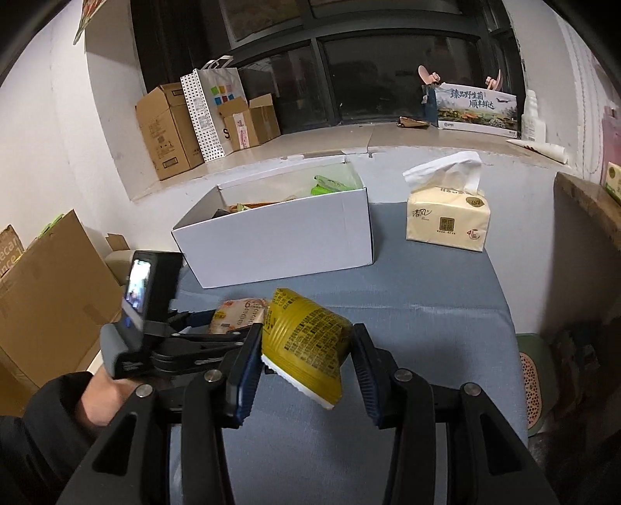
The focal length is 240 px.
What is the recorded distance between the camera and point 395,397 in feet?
0.22

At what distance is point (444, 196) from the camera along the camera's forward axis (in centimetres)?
30.1

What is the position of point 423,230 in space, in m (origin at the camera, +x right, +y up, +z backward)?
(0.183, 0.060, -0.337)

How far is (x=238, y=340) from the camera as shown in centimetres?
21.9

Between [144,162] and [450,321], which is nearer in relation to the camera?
[450,321]

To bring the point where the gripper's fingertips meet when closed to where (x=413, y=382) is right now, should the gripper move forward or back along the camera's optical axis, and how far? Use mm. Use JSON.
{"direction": "back", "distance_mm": 60}

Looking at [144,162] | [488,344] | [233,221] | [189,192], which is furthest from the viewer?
[144,162]

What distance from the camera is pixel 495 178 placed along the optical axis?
0.36 meters

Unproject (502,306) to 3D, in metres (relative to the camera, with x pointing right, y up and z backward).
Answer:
(0.248, -0.048, -0.223)

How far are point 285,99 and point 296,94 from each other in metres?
0.06

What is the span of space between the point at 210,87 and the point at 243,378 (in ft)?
3.32

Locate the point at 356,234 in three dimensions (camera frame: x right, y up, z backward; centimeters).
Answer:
(6.6, 4.5, -30.9)

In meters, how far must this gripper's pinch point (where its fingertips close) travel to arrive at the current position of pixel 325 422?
0.12

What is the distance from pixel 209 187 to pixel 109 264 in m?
0.92

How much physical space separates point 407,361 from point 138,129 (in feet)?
3.88

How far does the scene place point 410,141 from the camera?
0.44 m

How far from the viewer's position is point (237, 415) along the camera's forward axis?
6.4 cm

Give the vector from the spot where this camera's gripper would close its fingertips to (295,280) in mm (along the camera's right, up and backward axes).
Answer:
(-17, 19, -222)

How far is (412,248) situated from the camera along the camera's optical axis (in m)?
0.35

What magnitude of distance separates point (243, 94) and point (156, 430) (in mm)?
1202

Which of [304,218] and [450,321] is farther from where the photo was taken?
[304,218]

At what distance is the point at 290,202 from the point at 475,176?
0.28m

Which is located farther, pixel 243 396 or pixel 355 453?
pixel 355 453

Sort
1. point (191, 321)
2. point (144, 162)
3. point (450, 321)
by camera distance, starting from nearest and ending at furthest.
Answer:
point (450, 321)
point (191, 321)
point (144, 162)

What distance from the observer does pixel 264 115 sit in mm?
801

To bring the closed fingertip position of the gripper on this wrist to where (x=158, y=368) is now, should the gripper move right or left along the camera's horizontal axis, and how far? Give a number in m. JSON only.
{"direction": "left", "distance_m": 0.120}

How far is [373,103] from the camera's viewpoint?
2.547 ft
